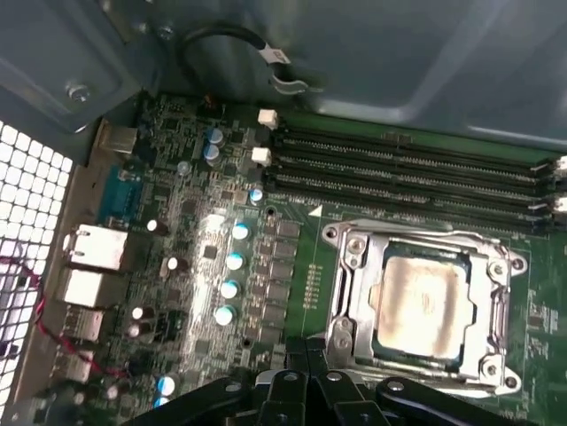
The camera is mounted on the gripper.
Input: What's the distance to the case wall @ x=399, y=52 from the camera position in centimetres? Answer in a sentence.
Output: I'd estimate 13.9 cm.
Input: Would you say the cpu cover @ x=353, y=293 sits under 20 cm away from the camera? Return a boolean.
Output: True
Input: I'd like the distance from the camera to the surface at x=504, y=232. Measure in centimetres. Tell me briefly.
Output: Close to 17.8 cm.
Input: The case wall @ x=399, y=52 and the cpu cover @ x=353, y=293: distance in centimetres? Tell me briefly.
Output: Roughly 10.7 cm.
Input: is the surface at x=508, y=260 nearer to camera compared to the surface at x=17, y=147
Return a boolean.
Output: False
Input: For my depth test, please say which of the surface at x=23, y=144 and the surface at x=79, y=131 is the farther object. Answer in a sentence.
Output: That's the surface at x=79, y=131.
